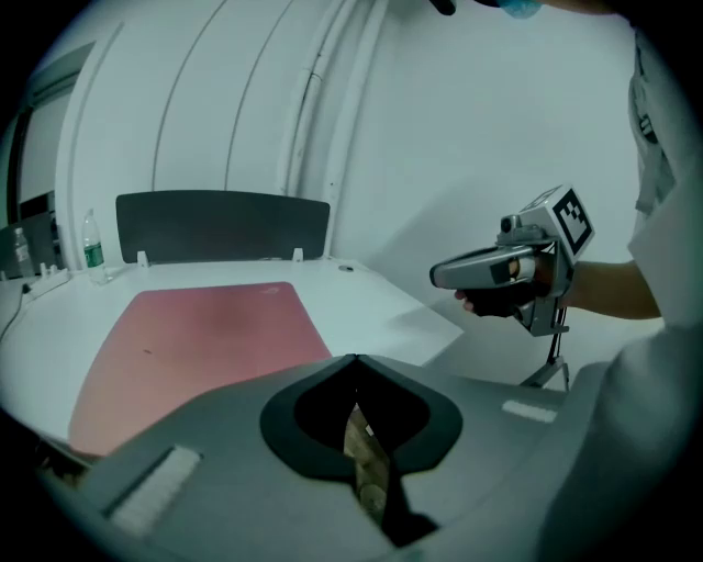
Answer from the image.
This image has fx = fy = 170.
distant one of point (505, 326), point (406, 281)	point (406, 281)
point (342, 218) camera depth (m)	0.805
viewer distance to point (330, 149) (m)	0.595
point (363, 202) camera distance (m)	0.788
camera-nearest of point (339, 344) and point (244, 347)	point (244, 347)
